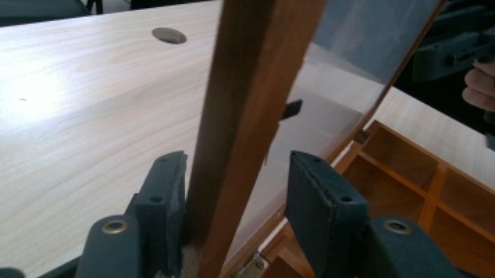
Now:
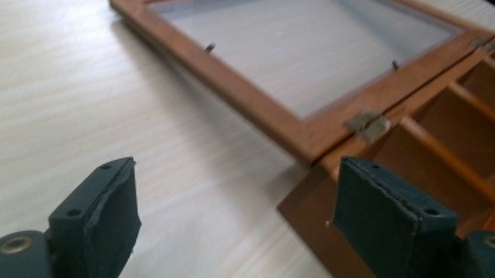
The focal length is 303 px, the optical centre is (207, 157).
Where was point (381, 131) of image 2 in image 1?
[258, 272]
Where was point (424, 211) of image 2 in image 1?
on the gripper
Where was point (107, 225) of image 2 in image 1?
on the gripper
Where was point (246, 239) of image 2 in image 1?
out of view
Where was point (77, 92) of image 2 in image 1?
out of view
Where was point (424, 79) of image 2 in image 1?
hidden
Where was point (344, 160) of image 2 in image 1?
on the gripper
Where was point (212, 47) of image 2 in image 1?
hidden
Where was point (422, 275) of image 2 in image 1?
on the gripper
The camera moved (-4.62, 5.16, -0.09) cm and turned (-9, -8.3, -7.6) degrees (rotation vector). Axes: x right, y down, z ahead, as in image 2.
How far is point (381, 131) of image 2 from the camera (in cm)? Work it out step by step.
Same point in image 1: (258, 272)
Lens distortion: small
Corrected for the turn = (258, 272) rotated by (9, 8.3, 7.6) degrees = (288, 231)
Disparity in y = 231 − 131 = 100 px
Pixels from centre = 231 − 157 = 74 px
Depth = (focal length × move down − pixels from centre × move ahead) / disparity = (303 × 5.16 − 74 × (-0.09)) / 100 = (1563.48 − (-6.66)) / 100 = 1570.14 / 100 = 15.7 cm
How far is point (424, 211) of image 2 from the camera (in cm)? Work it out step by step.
Same point in image 1: it moves with the camera, so can't triangulate
Depth by eye ≈ 6.6 cm
